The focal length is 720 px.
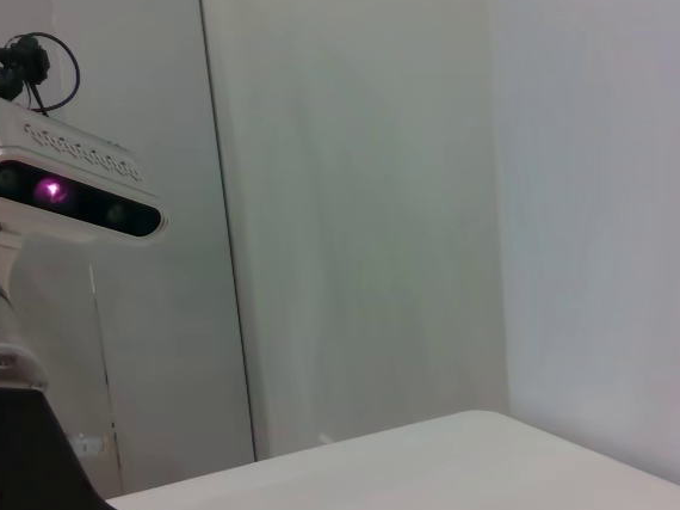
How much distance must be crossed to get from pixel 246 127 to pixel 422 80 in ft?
2.05

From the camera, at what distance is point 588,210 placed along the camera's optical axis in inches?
23.55

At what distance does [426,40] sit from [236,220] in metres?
0.81

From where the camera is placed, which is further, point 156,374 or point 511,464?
point 156,374

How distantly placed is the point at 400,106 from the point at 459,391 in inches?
16.95

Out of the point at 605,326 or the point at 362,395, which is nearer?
the point at 605,326

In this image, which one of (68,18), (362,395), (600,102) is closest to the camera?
(600,102)

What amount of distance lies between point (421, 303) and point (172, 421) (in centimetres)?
86.0

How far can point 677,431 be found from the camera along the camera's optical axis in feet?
1.79

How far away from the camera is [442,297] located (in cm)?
106.0

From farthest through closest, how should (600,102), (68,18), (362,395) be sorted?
(68,18) > (362,395) > (600,102)

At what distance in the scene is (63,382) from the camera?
158.6 centimetres

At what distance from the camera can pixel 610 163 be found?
1.878 ft

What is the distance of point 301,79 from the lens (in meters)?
1.34

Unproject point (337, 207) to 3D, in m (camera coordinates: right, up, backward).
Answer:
(-0.005, 0.086, -1.297)

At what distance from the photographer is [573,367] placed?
0.64m

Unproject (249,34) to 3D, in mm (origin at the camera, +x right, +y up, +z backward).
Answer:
(-184, 450, -1482)

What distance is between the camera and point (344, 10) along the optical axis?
1.18 metres

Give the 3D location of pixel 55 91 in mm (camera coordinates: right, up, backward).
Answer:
(-596, 342, -1525)

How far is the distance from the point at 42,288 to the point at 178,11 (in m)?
0.68

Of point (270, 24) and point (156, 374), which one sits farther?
point (156, 374)

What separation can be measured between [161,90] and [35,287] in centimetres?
51.0

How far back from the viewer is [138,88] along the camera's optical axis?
5.257ft
